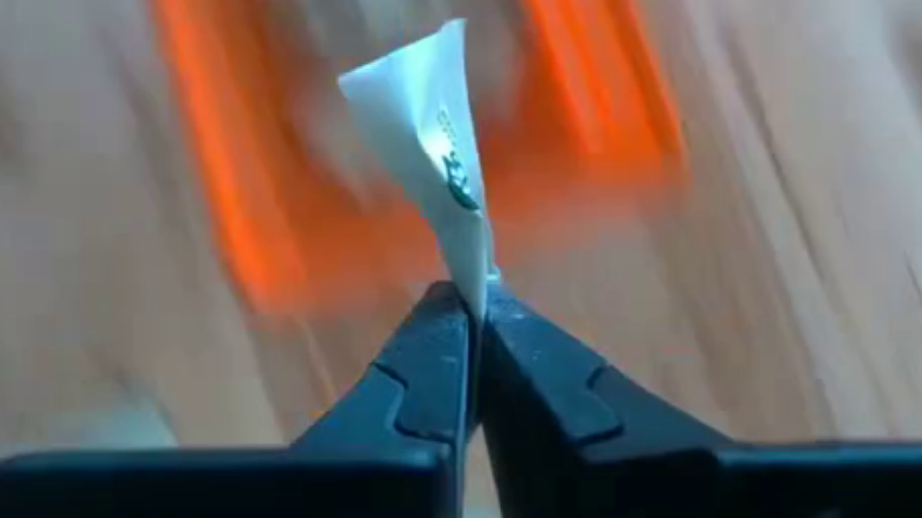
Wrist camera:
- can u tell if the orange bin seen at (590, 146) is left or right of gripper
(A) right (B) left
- (A)
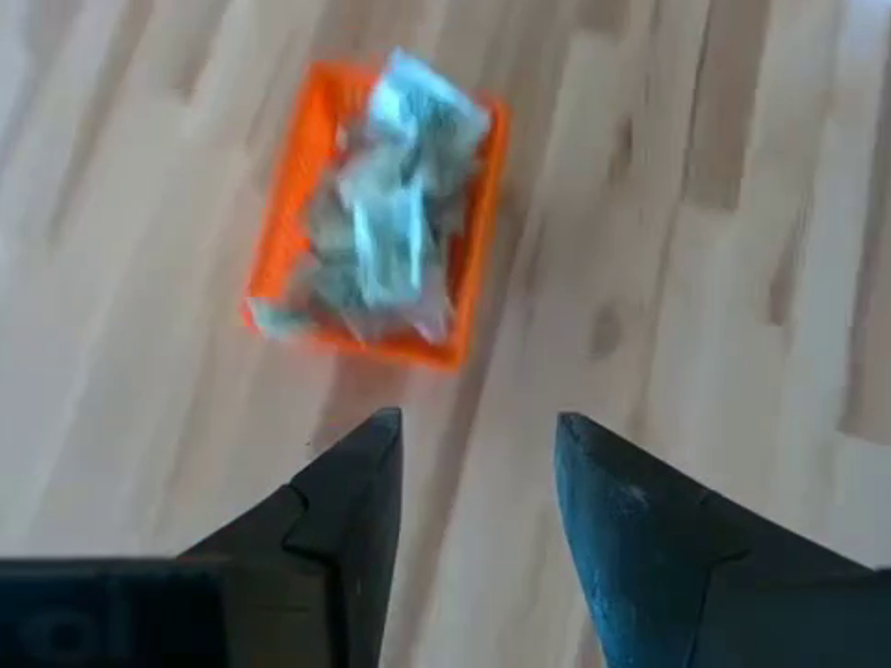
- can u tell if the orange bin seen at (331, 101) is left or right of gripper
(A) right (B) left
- (B)
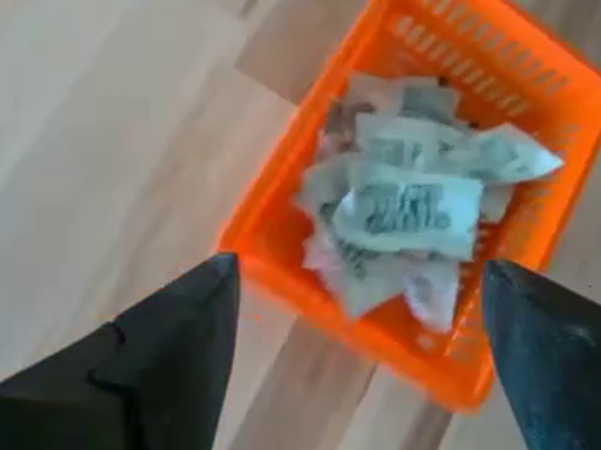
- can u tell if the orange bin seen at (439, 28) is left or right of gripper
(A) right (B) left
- (A)
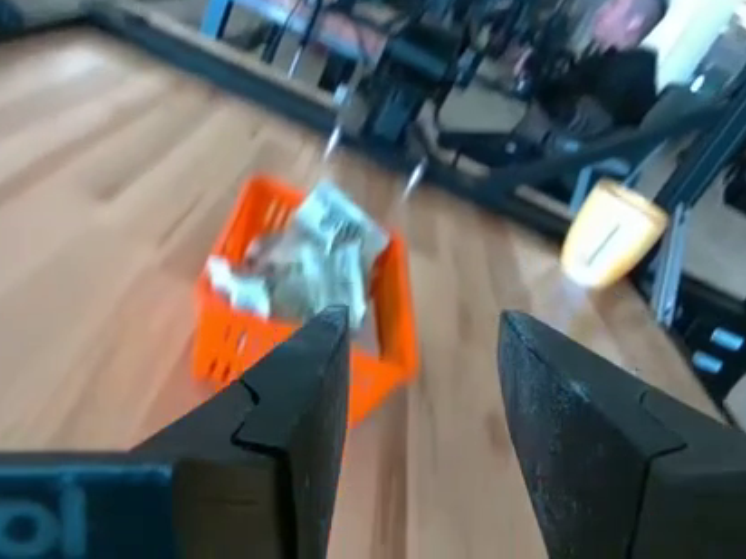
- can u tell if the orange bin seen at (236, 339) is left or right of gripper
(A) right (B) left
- (B)
